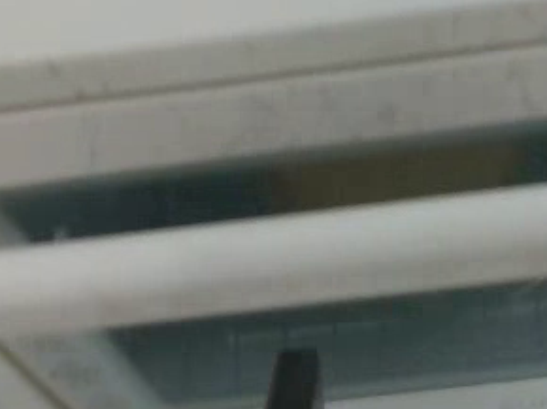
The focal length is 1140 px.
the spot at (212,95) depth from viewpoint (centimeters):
28.8
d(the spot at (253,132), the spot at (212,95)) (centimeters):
1.7
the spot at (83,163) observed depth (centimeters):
30.9
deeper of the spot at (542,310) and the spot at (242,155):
spot at (542,310)
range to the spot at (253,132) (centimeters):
29.9
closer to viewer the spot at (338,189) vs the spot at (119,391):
spot at (338,189)
